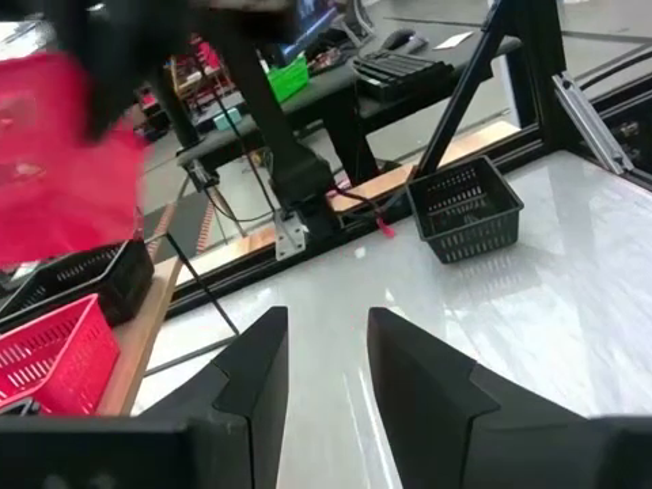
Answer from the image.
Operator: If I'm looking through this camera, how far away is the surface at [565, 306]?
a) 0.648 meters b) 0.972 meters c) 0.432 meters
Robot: c
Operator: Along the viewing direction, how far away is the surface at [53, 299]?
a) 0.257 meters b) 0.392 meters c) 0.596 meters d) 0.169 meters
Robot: b
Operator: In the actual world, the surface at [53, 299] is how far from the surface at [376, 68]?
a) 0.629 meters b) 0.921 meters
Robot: b
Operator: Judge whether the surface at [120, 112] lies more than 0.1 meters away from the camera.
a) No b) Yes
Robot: b
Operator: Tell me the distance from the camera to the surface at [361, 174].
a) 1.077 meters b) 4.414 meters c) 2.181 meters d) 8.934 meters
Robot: a
